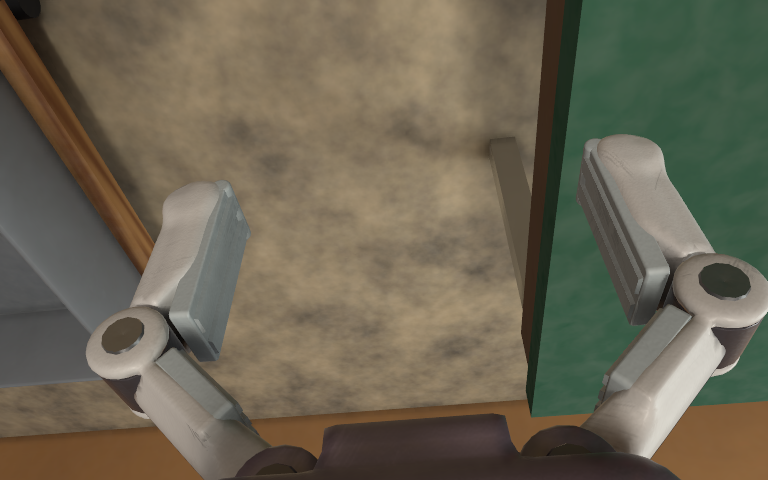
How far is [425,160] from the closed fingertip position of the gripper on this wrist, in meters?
1.559

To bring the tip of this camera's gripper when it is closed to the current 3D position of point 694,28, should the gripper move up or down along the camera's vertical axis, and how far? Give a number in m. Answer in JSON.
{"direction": "up", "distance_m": 0.192}

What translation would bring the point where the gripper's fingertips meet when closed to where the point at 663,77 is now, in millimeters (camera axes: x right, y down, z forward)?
(283, -156, 472)

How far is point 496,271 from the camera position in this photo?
2025mm

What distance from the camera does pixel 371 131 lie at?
62.31 inches

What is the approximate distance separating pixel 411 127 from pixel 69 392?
2078mm

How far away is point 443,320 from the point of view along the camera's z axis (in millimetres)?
2236

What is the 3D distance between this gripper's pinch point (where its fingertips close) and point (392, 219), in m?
1.713

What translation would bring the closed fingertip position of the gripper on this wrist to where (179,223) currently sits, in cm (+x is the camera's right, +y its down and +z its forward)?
(-4.3, 0.8, -1.2)

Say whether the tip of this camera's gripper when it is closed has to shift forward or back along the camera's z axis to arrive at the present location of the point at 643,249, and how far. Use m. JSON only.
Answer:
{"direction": "back", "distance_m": 0.029}

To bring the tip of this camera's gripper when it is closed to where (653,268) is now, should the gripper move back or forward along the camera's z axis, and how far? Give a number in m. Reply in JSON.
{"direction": "back", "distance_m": 0.032}

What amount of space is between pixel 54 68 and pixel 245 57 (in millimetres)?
480

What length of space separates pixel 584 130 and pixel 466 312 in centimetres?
161.4

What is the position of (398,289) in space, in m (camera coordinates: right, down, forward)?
(0.053, 0.180, 2.092)

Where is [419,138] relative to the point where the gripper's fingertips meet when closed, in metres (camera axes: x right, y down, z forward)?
(0.094, -0.271, 1.482)

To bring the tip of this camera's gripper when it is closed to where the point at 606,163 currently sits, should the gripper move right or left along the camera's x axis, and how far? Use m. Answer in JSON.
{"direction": "right", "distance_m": 0.036}

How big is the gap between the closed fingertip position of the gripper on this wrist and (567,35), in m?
0.549

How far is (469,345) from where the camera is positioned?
2.367 m

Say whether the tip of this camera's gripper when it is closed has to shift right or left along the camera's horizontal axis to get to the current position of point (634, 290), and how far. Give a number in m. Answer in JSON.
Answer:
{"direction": "right", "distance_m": 0.036}

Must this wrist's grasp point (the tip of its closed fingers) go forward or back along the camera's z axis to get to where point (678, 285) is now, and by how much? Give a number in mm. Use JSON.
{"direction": "back", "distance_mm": 35}
